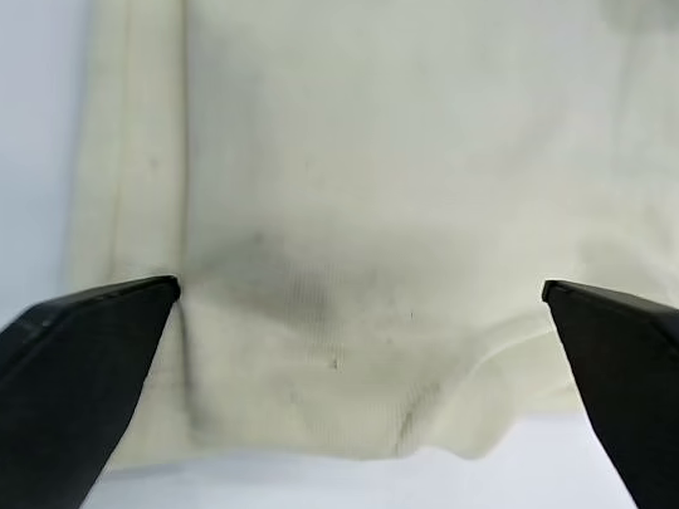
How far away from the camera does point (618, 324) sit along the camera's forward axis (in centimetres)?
6.9

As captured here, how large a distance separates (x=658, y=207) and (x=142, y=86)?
0.18 meters

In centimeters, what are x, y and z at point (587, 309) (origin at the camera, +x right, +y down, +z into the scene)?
(5.3, 1.2, 7.9)

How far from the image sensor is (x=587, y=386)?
0.08 meters

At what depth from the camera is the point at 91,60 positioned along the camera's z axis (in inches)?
4.15

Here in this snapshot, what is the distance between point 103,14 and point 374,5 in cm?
7.6

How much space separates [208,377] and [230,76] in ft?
0.26

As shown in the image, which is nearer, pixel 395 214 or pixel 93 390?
pixel 93 390

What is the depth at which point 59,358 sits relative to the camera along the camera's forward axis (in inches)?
2.53

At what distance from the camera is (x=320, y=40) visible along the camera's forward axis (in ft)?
0.38

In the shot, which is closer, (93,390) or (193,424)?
(93,390)

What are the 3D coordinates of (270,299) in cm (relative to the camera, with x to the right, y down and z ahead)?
(-1.8, 1.2, 10.1)

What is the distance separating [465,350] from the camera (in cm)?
11.5

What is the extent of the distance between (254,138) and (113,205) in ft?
0.13

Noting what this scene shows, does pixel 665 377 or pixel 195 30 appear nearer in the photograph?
pixel 665 377

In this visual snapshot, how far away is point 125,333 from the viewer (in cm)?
8.2

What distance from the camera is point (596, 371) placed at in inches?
2.97

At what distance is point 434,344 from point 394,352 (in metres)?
0.01

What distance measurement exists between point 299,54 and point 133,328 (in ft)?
0.28

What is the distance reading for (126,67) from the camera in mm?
105

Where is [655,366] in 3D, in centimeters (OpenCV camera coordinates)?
(5.2, 1.8, 5.9)
